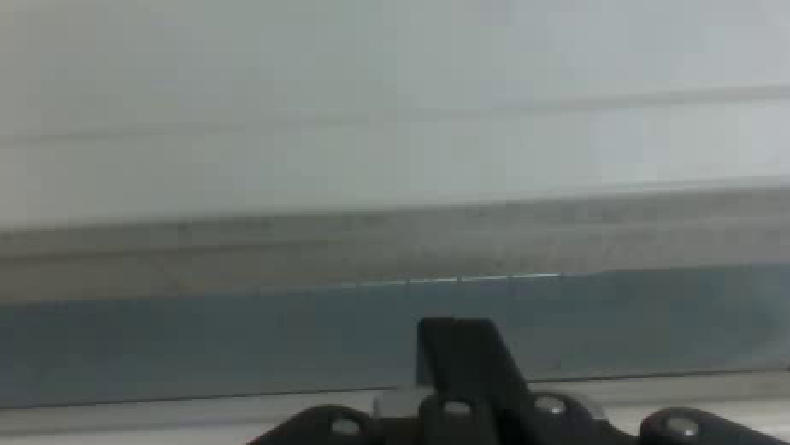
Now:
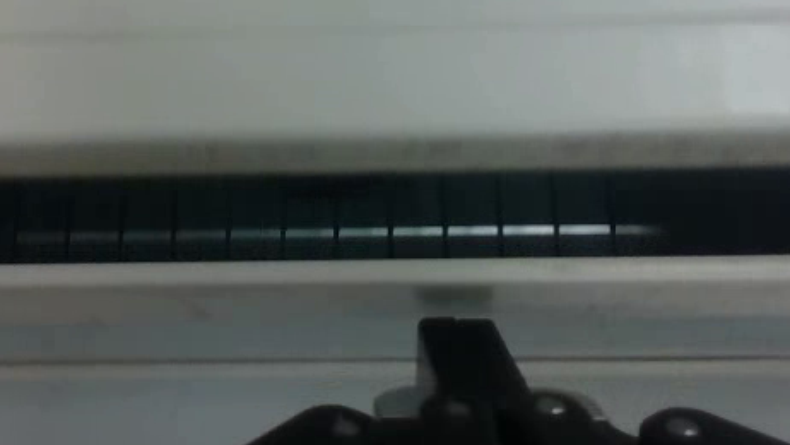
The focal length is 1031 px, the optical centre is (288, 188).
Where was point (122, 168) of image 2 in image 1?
[110, 249]
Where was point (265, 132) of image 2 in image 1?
[230, 214]
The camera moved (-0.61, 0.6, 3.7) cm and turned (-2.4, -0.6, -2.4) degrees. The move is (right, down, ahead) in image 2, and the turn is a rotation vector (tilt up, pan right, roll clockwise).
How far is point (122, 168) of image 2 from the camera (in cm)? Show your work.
In image 1: (110, 249)
Lens distortion: small
Corrected for the turn = (110, 249) rotated by (2.4, 0.6, 2.4) degrees = (120, 198)
Disparity in y = 198 − 168 = 30 px
Pixels from centre = 198 − 188 = 10 px
Depth = (focal length × move down − pixels from centre × move ahead) / disparity = (1031 × 0.6 − 10 × 3.7) / 30 = (618.6 − 37) / 30 = 581.6 / 30 = 19.4 cm
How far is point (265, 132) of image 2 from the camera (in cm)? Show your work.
In image 1: (230, 214)
Lens distortion: small
Corrected for the turn = (230, 214) rotated by (2.4, 0.6, 2.4) degrees = (241, 169)
Disparity in y = 169 − 132 = 37 px
Pixels from centre = 169 − 188 = -19 px
Depth = (focal length × move down − pixels from centre × move ahead) / disparity = (1031 × 0.6 − (-19) × 3.7) / 37 = (618.6 − (-70.3)) / 37 = 688.9 / 37 = 18.6 cm
